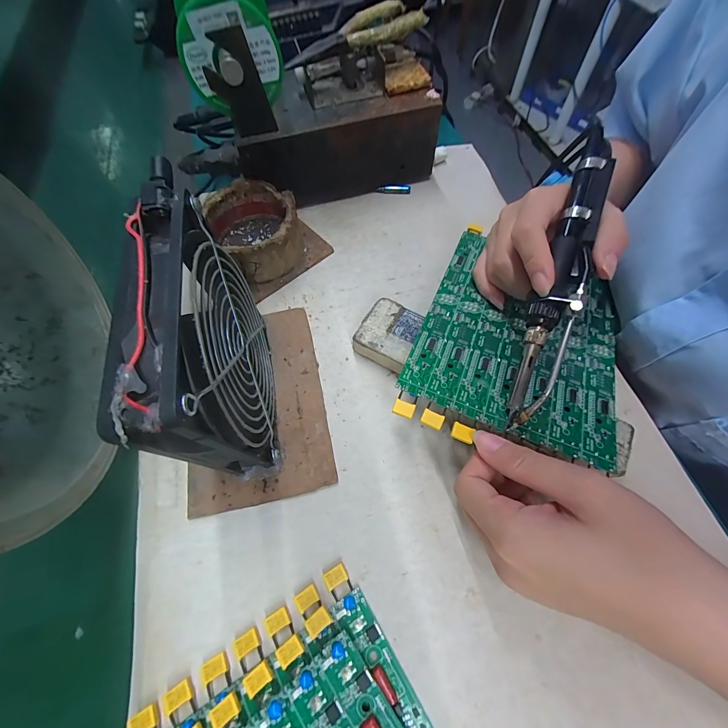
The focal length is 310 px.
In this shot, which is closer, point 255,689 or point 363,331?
point 255,689

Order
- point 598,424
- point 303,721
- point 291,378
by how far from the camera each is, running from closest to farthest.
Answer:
point 303,721 → point 598,424 → point 291,378

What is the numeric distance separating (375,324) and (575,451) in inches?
5.89

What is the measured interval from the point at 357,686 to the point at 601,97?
1.964 m

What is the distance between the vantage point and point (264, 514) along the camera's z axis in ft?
0.655

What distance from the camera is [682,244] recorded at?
0.190 meters

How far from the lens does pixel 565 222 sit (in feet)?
0.656

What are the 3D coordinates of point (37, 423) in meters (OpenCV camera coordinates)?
(-0.188, 0.034, 0.179)

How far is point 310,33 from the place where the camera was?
31.8 cm

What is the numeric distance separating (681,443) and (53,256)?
425mm

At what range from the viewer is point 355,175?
11.91 inches

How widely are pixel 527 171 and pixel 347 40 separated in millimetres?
1647

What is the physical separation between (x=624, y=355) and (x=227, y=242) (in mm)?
351

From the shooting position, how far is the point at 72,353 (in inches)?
7.98

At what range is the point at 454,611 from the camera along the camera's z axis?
0.175m

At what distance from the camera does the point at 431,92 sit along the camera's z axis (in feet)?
0.887

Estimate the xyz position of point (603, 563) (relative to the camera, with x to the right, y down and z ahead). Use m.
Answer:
(0.093, 0.078, 0.122)

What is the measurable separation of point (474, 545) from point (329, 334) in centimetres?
17.8

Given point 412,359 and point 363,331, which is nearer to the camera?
point 412,359

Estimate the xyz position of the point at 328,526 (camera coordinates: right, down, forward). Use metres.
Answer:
(-0.022, 0.102, 0.195)

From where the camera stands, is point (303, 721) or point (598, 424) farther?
point (598, 424)

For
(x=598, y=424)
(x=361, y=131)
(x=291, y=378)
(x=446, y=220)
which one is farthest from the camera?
(x=446, y=220)

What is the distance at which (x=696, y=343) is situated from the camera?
0.604 ft
